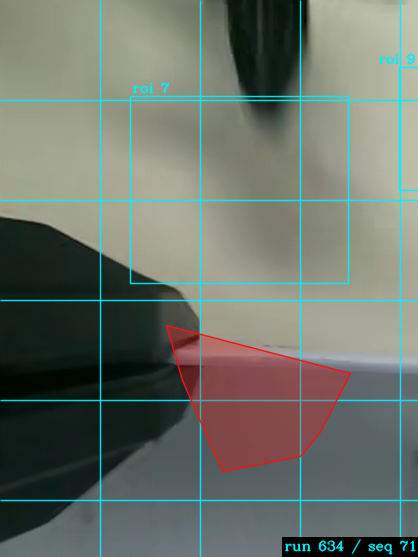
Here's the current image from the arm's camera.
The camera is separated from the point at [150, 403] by 72 mm.
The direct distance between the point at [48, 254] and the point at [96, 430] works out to 20 mm.
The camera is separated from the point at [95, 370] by 74 mm.
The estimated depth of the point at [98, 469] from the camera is 69 mm.
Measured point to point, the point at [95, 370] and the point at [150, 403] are 8 mm apart.
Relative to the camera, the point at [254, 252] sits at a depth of 302 mm.
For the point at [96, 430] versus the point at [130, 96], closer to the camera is the point at [96, 430].
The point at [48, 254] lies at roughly 65 mm from the camera.
